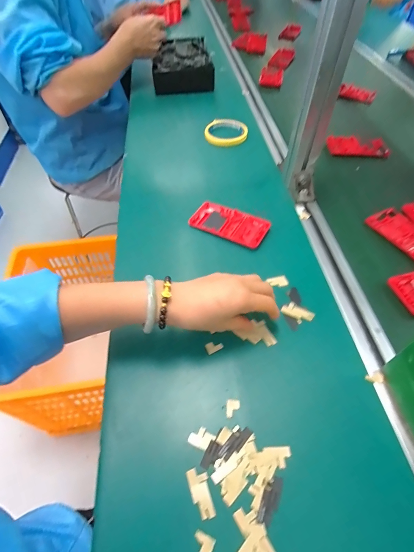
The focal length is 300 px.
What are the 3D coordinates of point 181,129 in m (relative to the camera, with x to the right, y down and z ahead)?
(-0.066, -0.379, 0.781)

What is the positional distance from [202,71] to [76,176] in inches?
17.70

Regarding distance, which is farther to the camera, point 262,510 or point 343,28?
point 343,28

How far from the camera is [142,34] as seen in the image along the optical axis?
0.695 m

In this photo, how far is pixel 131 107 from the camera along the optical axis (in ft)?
2.483

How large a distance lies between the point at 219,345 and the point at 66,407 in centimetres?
61.7

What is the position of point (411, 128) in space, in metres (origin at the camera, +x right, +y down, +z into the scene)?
(0.495, -0.357, 0.730)

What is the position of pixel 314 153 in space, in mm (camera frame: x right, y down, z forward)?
(176, -202, 497)

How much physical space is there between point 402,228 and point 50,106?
77.1 cm

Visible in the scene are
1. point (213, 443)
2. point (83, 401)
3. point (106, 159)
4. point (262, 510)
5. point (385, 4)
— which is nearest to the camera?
point (262, 510)

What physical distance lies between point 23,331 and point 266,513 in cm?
28.0

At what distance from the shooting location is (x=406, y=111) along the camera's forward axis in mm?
735

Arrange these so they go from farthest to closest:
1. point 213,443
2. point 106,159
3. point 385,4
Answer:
point 385,4
point 106,159
point 213,443

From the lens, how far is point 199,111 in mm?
795

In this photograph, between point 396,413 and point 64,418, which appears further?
point 64,418

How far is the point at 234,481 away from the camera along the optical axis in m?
0.287

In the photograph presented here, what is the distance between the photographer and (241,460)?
0.297 m

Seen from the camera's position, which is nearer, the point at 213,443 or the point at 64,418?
the point at 213,443

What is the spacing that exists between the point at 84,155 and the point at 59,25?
0.964 feet

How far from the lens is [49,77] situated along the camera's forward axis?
0.620 m

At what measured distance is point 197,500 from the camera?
27.9cm

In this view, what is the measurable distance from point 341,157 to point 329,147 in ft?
0.106

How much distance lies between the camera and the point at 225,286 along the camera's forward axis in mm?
328
